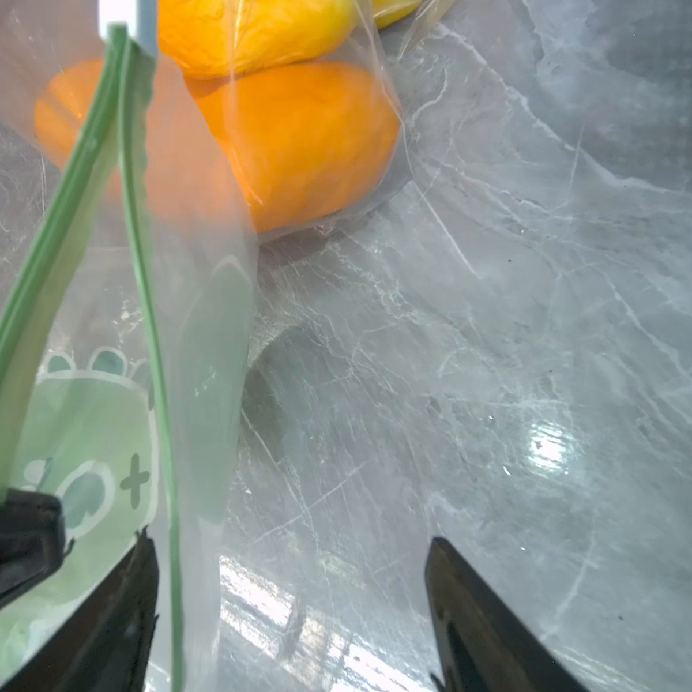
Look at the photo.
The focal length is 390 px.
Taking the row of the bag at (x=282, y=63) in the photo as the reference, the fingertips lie below it.
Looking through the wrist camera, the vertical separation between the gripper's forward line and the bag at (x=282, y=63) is 11.6 cm up.
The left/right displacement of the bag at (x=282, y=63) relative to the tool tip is 0.7 cm to the left.
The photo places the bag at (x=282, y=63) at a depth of 19.6 cm.
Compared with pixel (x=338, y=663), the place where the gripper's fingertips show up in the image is higher.
